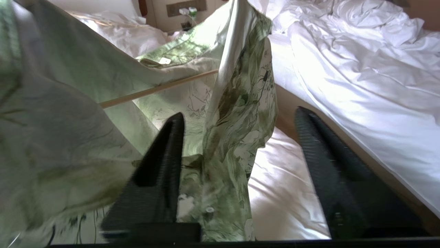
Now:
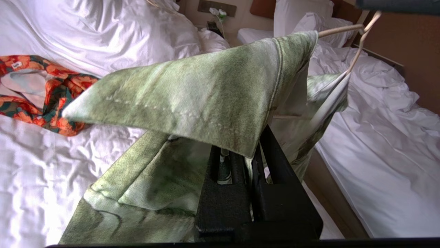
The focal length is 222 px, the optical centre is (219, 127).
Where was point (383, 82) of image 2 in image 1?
[378, 19]
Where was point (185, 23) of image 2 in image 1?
[147, 31]
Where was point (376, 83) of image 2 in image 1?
[370, 24]
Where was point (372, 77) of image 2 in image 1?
[364, 19]
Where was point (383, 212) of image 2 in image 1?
[413, 158]
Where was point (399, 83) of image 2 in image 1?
[396, 15]
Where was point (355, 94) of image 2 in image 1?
[350, 43]
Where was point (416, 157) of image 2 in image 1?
[435, 88]
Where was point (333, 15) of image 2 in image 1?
out of view
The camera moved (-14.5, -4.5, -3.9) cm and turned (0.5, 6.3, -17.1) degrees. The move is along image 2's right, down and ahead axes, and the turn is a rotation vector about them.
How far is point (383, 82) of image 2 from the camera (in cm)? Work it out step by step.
Match in image 1: (378, 19)
Lens distortion: small
With the camera's turn undone = (378, 19) rotated by (-0.5, -6.3, 17.1) degrees = (365, 73)
Disparity in x = 365 − 383 = -18 px
Pixels from centre = 365 − 219 = 146 px
Depth = (focal length × move right − pixels from centre × move ahead) / disparity = (222 × (-14.5) − 146 × (-3.9)) / (-18) = (-3219 − (-569.4)) / (-18) = -2649.6 / (-18) = 147.2 cm
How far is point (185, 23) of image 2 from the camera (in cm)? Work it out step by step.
Match in image 1: (147, 31)
Lens distortion: small
With the camera's turn undone = (147, 31) rotated by (-0.5, -6.3, 17.1) degrees = (152, 9)
Disparity in x = 152 − 185 = -33 px
Pixels from centre = 152 − 219 = -67 px
Depth = (focal length × move right − pixels from centre × move ahead) / disparity = (222 × (-14.5) − (-67) × (-3.9)) / (-33) = (-3219 − 261.3) / (-33) = -3480.3 / (-33) = 105.5 cm
